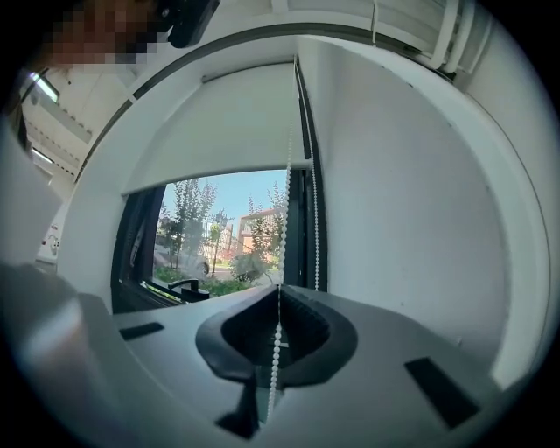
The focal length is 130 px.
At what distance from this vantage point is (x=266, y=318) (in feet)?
0.276

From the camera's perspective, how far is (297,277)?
0.252 m

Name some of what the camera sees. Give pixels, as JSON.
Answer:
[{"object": "roller blind", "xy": [218, 123]}]

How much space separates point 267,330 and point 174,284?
0.385 meters

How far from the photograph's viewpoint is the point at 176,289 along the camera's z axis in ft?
1.243

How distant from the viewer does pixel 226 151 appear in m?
0.304

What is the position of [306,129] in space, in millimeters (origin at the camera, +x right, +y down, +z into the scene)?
(68, -239, 296)

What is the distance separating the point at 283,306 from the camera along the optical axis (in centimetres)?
9.2

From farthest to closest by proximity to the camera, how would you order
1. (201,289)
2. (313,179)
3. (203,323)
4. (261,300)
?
(201,289) → (313,179) → (261,300) → (203,323)

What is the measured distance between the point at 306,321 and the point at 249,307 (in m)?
0.037

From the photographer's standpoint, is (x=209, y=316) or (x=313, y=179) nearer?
(x=209, y=316)

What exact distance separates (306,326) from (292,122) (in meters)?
0.420

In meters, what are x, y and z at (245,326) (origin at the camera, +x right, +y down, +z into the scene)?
(-0.021, 0.063, 0.067)

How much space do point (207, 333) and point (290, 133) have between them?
14.84 inches

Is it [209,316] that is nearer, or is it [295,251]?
[209,316]

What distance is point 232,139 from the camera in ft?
1.042

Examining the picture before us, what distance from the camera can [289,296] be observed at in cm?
8.7

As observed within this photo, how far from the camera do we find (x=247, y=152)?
29.2cm
